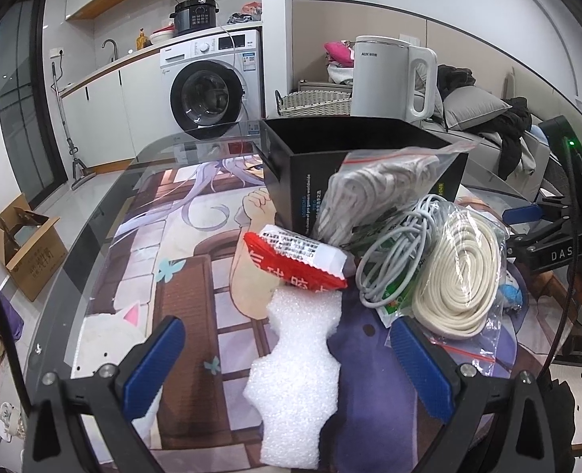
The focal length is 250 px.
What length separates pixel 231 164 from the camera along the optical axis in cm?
32.7

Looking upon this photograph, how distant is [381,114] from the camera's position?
1.475 feet

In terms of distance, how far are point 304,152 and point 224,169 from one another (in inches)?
4.58

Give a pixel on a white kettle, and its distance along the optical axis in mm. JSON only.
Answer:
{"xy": [390, 81], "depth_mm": 398}

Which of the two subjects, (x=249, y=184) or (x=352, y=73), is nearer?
(x=249, y=184)

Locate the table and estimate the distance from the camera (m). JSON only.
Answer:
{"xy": [90, 261], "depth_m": 0.181}

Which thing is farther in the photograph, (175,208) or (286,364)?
(175,208)

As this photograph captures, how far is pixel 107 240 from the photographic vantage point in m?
0.204

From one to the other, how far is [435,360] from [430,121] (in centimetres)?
148.2

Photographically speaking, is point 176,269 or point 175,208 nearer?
point 176,269

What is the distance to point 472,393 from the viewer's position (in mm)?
49

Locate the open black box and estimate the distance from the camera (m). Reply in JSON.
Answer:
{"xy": [303, 183], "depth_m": 0.157}

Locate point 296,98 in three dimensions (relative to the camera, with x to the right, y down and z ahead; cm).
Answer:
(3.3, -78.1, 123.2)

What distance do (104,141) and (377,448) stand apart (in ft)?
7.296

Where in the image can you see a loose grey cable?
(394, 261)

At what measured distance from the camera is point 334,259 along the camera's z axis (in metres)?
0.117

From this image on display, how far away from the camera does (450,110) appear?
106.2 cm

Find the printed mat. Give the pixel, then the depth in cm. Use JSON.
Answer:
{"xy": [194, 285], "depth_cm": 16.1}

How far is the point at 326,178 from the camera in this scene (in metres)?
0.159

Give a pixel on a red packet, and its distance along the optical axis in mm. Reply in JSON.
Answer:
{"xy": [294, 267], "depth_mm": 117}

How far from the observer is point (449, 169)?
0.184 m

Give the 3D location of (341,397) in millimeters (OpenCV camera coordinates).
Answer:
(25, 80, 101)
